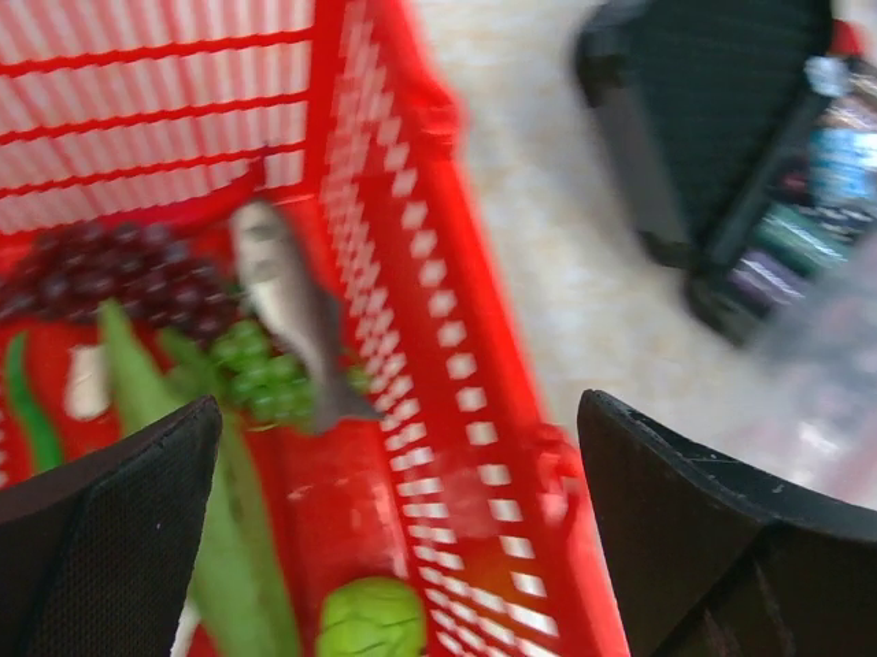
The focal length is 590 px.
Going 60 cm along the direction the fingers point: short of the black case at column 689, row 65 still? (yes/no)
No.
Going 10 cm along the direction the fingers point: short of the red basket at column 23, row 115 still? (yes/no)
Yes.
Going 30 cm along the direction the fingers point: short of the grey fish still? (yes/no)
No.
Is the grey fish positioned to the left or right of the gripper in this frame?
left
Where is the red basket left-right relative to the gripper fingers, and how far in cm? Count right as positive.
-22.6
